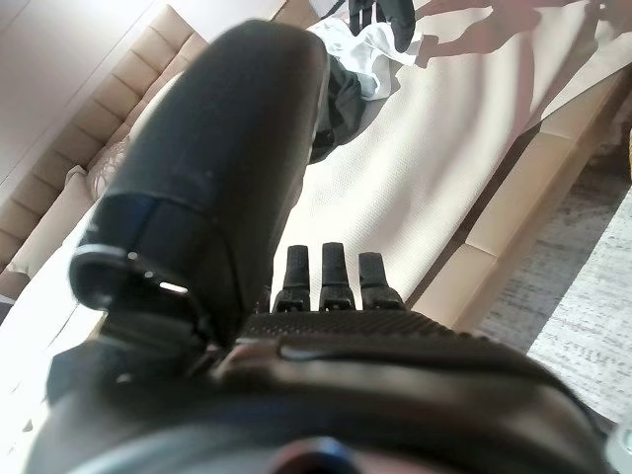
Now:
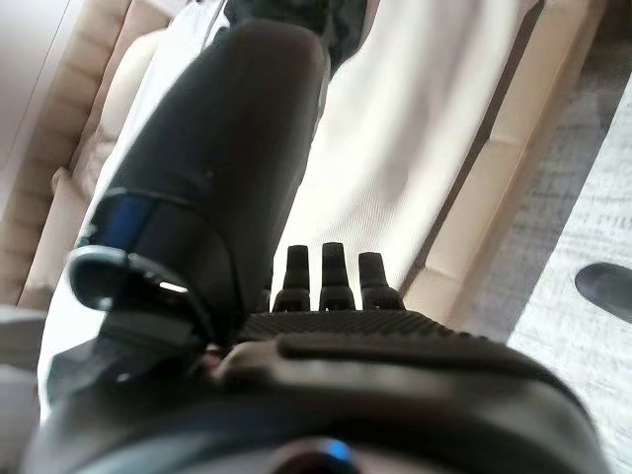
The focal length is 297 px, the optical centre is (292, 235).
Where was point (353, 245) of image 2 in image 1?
hidden
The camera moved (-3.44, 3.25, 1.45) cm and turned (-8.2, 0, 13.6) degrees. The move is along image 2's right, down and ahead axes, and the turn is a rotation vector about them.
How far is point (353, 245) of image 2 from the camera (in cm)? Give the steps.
Match in image 1: hidden, so can't triangulate
Depth by eye ≈ 43.5 cm
